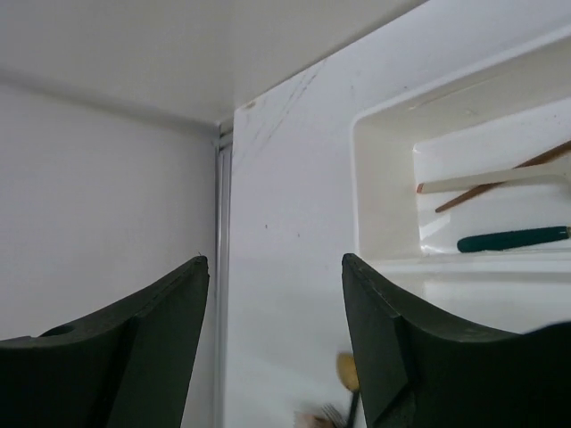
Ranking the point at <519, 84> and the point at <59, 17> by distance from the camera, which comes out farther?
point at <59, 17>
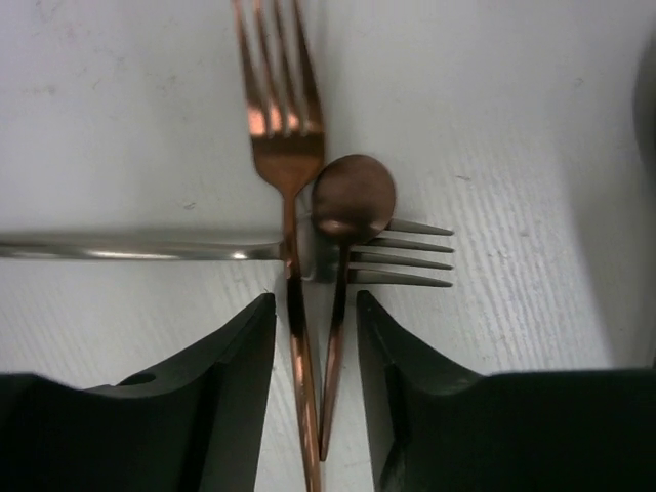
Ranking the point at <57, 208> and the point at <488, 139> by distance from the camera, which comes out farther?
point at <57, 208>
